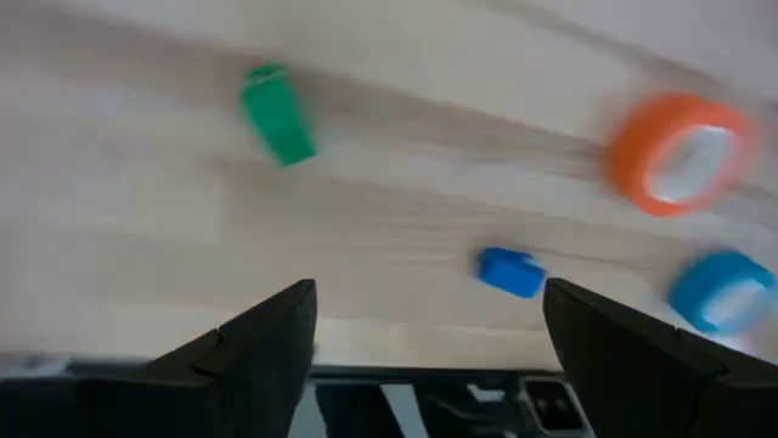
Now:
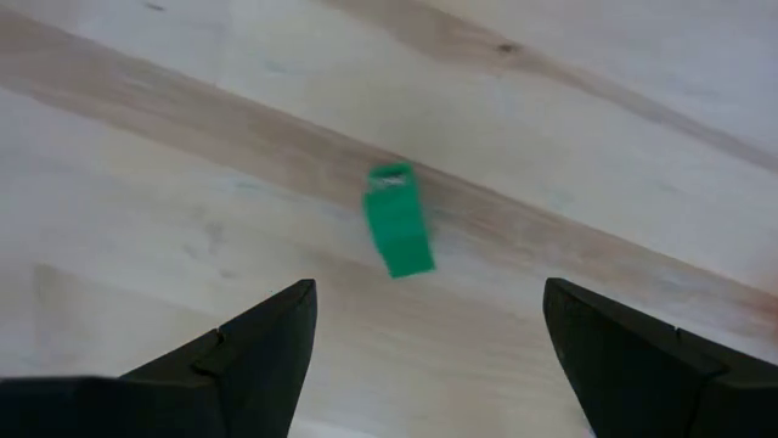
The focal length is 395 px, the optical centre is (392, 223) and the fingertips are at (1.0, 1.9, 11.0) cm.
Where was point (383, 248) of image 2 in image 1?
[269, 137]
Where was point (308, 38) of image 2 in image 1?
out of view
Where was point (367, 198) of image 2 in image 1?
[245, 94]
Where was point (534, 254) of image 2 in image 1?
[404, 133]
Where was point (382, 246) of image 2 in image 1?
[267, 135]
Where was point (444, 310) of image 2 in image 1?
[334, 192]
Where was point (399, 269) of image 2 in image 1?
[286, 157]
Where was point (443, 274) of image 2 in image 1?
[326, 158]
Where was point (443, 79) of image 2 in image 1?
out of view
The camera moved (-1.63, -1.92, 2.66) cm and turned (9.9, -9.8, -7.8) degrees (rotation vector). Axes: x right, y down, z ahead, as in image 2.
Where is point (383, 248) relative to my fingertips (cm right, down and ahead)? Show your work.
Match in image 1: (269, 137)
Lens distortion: small
With the camera's turn undone = (269, 137) rotated by (-9.9, 9.8, 7.8) degrees = (349, 198)
Disparity in y = 198 − 248 = -50 px
Pixels from centre = 198 − 223 = -25 px
Depth = (focal length × move down − pixels from centre × move ahead) ÷ disparity = (395 × (-1.92) − (-25) × 2.66) ÷ (-50) = (-758.4 − (-66.5)) ÷ (-50) = -691.9 ÷ (-50) = 13.8 cm
Right of the camera = (x − centre x) × depth ÷ focal length = (383 − 392) × 13.8 ÷ 395 = -0.3 cm
Down from the camera = (y − centre y) × depth ÷ focal length = (248 − 223) × 13.8 ÷ 395 = 0.9 cm
From the fingertips = (right, down, depth) − fingertips = (-0.3, 0.9, 13.8) − (1.0, 1.9, 11.0) = (-1.3, -1.0, 2.8) cm
Between the fingers? no
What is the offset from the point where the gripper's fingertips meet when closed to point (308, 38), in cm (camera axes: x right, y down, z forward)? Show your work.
Match in image 1: out of view, so can't triangulate
Depth ≈ 12.9 cm
Right of the camera = (x − centre x) × depth ÷ focal length = (308 − 392) × 12.9 ÷ 395 = -2.7 cm
Down from the camera = (y − centre y) × depth ÷ focal length = (38 − 223) × 12.9 ÷ 395 = -6.0 cm
From the fingertips = (right, down, depth) − fingertips = (-2.7, -6.0, 12.9) − (1.0, 1.9, 11.0) = (-3.7, -7.9, 1.9) cm
Between the fingers? no
